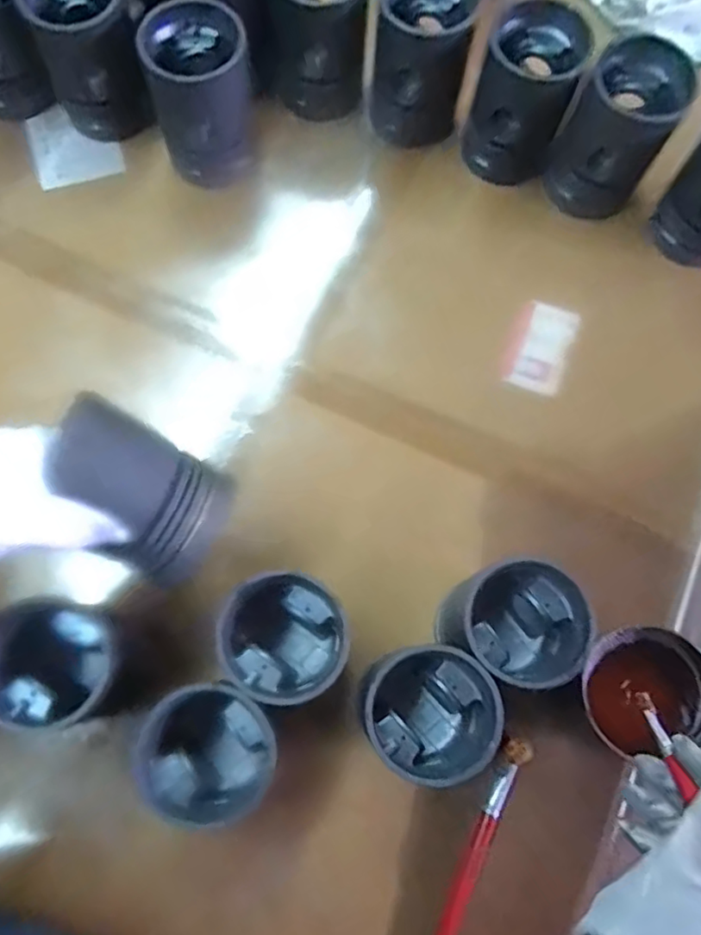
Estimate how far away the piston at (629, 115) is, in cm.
54.9
